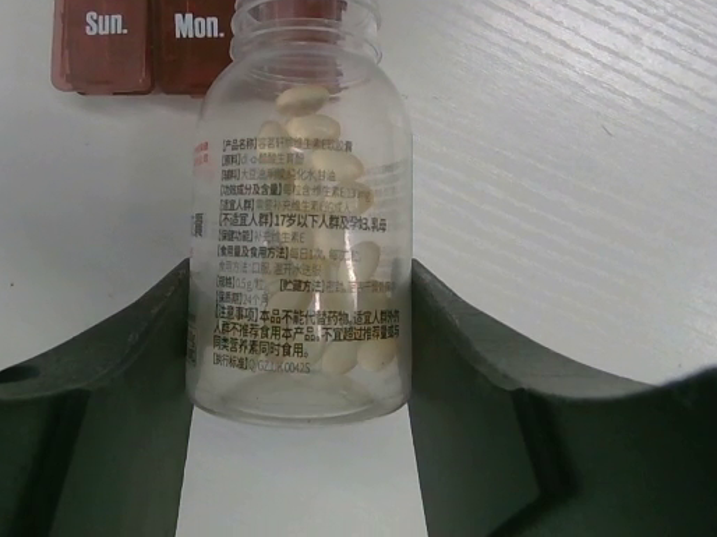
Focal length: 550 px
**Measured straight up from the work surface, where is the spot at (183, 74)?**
Roughly 0.023 m.

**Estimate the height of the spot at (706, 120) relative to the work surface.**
Roughly 0.000 m.

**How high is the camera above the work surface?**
Roughly 0.185 m.

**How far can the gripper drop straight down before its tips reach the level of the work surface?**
Roughly 0.041 m.

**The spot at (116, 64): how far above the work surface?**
Roughly 0.028 m.

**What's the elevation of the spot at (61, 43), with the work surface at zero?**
Roughly 0.027 m.

